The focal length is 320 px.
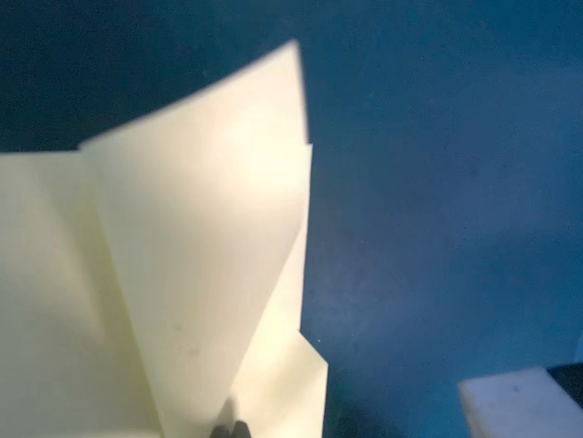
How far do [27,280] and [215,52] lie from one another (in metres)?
0.059

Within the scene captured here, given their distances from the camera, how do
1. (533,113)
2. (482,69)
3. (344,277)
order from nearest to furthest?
1. (344,277)
2. (482,69)
3. (533,113)

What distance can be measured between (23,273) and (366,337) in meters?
0.121

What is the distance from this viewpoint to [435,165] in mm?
135

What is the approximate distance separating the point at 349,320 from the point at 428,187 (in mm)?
57

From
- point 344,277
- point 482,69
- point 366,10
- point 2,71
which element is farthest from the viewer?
point 482,69

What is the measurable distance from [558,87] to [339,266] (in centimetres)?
16.1

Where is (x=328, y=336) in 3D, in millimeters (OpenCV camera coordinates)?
(13, 41, 120)

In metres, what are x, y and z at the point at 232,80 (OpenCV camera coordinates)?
(-0.013, -0.028, 0.070)

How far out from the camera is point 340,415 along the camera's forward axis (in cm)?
13.7

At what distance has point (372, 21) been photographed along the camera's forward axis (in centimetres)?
9.5

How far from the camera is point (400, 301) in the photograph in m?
0.146

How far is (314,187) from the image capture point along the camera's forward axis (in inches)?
3.80

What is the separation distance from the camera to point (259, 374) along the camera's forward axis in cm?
10.3

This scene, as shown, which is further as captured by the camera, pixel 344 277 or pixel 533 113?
pixel 533 113

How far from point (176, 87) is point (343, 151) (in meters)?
0.053

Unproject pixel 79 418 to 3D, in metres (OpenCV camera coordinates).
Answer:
(-0.052, 0.046, 0.068)

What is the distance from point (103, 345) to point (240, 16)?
0.077m

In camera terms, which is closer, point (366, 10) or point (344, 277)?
point (366, 10)

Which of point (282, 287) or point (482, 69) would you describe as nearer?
point (282, 287)

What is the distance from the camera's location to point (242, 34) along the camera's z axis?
7.0cm

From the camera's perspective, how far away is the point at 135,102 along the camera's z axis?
59 millimetres

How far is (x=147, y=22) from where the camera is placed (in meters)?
0.058
